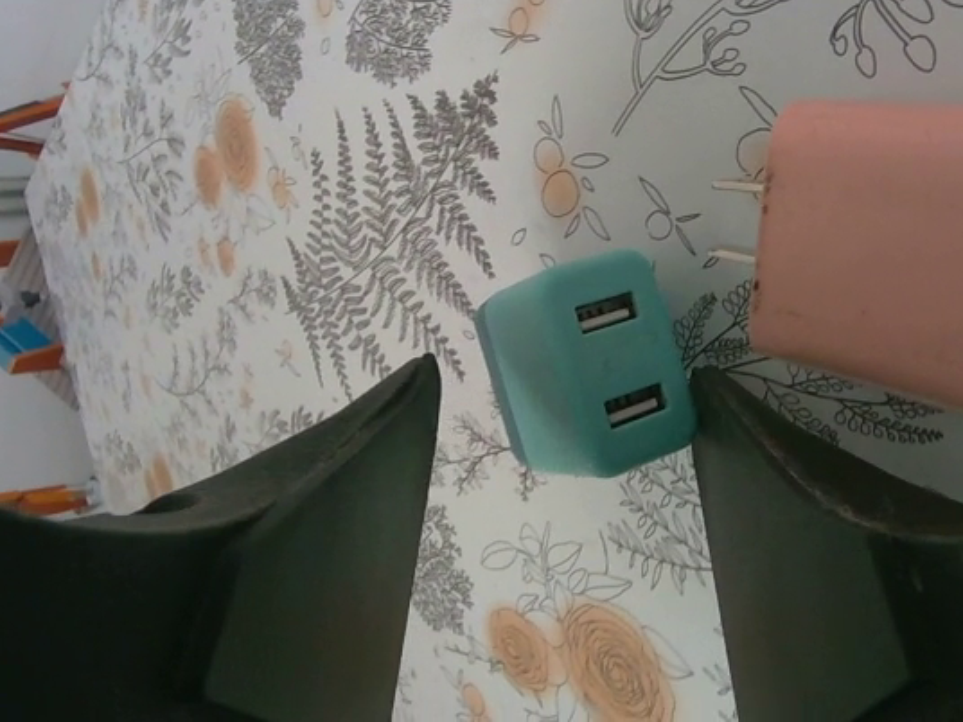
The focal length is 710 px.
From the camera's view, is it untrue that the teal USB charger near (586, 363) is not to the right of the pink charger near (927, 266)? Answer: no
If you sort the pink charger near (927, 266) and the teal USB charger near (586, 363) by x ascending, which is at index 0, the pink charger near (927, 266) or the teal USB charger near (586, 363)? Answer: the teal USB charger
